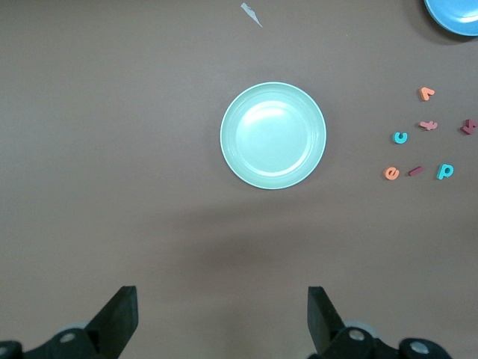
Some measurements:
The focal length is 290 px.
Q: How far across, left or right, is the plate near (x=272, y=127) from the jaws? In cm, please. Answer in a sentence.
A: Lining my fingers up with the plate near (x=272, y=127) takes a sideways move of 7.0 centimetres to the right.
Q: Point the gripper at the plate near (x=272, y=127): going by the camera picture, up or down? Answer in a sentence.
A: To face the plate near (x=272, y=127) head-on, the arm should shift in its camera frame up.
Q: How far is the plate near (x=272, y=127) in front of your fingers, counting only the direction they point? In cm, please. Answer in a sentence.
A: Along the gripper's pointing direction, the plate near (x=272, y=127) lies ahead of the fingertips by 40.4 centimetres.
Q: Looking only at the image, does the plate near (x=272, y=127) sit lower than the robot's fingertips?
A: No.
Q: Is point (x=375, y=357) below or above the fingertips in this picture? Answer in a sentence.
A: In the picture, point (x=375, y=357) is below the fingertips.
